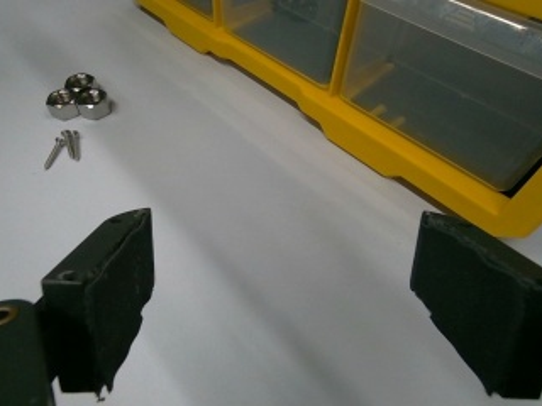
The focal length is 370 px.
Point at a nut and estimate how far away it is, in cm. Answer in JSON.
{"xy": [94, 104], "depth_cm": 25.8}
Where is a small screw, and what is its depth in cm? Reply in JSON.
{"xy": [58, 139], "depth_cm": 25.1}
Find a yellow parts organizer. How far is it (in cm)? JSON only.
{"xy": [449, 88], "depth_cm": 18.8}
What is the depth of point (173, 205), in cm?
21.9
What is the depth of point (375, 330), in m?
0.172
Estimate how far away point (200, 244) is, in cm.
20.2
